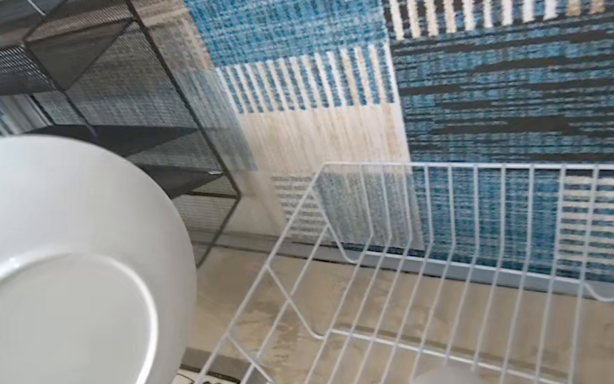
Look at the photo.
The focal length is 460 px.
Let me know the depth of the spot at (200, 32). Use centimeters.
53.5 centimeters

Let me know the depth of the spot at (242, 20). Use centimeters.
50.2 centimeters

Let me know the depth of the spot at (354, 89). Use centimeters.
49.8 centimeters

Let me know the depth of the spot at (212, 344). Use centimeters.
58.0 centimeters

Let me know the depth of the spot at (385, 130). Use centimeters.
51.2 centimeters

Let me know the depth of the spot at (243, 71). Use centimeters.
54.7 centimeters

Tell me the distance from the viewpoint to the spot at (600, 232). Use centimeters.
47.2 centimeters

